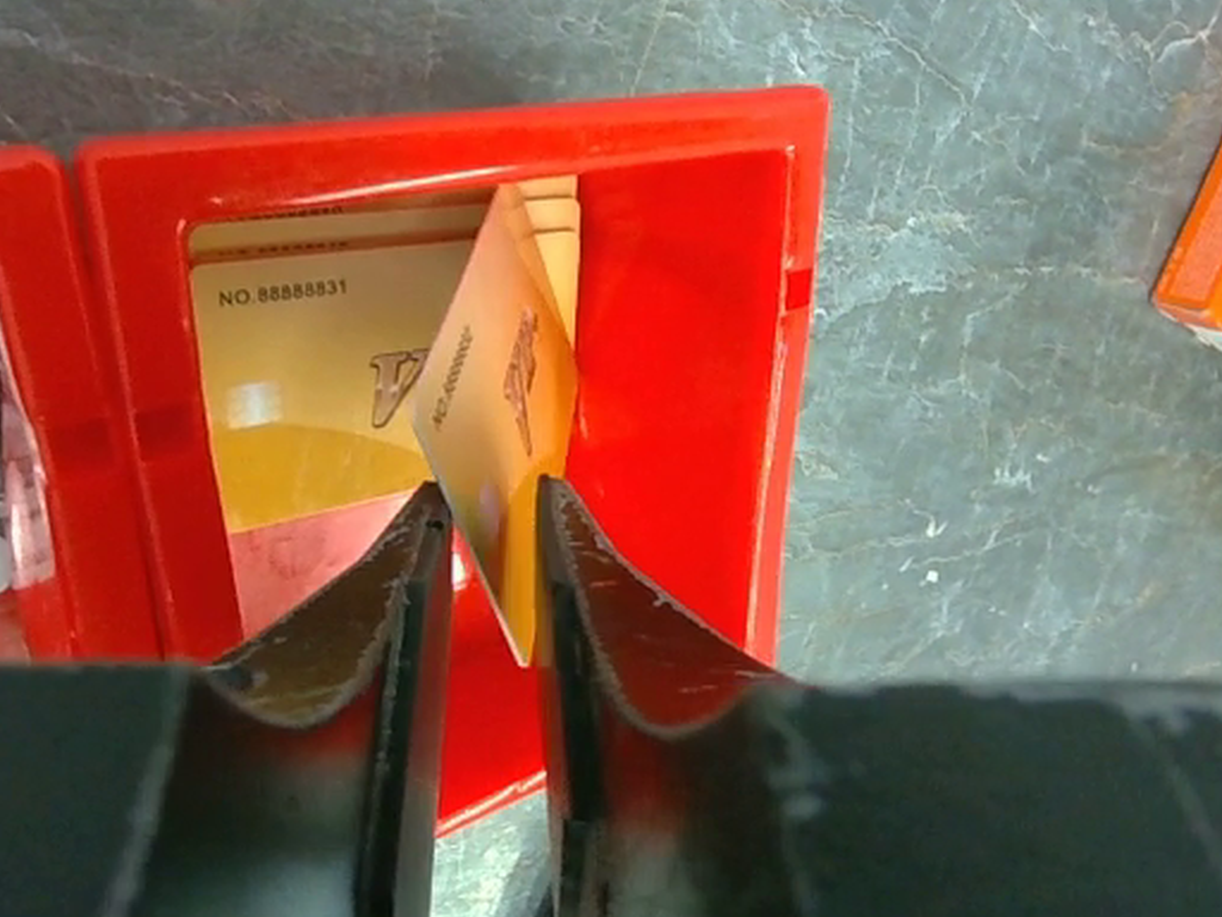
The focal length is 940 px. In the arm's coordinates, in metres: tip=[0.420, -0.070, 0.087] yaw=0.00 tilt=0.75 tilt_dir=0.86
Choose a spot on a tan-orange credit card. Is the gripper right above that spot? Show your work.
Tan-orange credit card: pixel (497, 385)
Spot straight below the gripper: (490, 506)
Offset right in the image: about 0.009 m
Offset up in the image: about 0.015 m
Image right, in the arm's axes = (cos(yaw), sin(yaw)) = (cos(0.00), sin(0.00)) = (1.000, 0.000)
Image up, in the arm's axes = (-sin(yaw), cos(yaw)) = (0.000, 1.000)
Move = offset right * image right + offset up * image up = 0.009 * (1.000, 0.000) + 0.015 * (0.000, 1.000) = (0.009, 0.015) m
New position = tip + move = (0.420, -0.070) + (0.009, 0.015) = (0.429, -0.055) m
Length of the move = sqrt(0.009^2 + 0.015^2) = 0.017 m
Lined up (within 0.02 m)? 0.017 < 0.02, so yes
